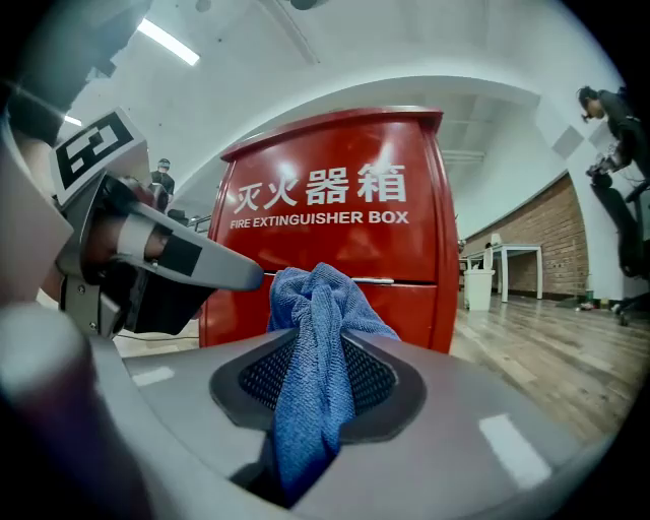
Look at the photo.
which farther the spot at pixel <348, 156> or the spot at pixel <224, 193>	The spot at pixel <224, 193>
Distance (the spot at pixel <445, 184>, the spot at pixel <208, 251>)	21.4cm
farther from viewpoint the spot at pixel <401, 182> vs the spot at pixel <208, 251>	The spot at pixel <401, 182>
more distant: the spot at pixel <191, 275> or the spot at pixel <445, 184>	The spot at pixel <445, 184>
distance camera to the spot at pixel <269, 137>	19.4cm
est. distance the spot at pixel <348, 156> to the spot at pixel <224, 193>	20.0cm
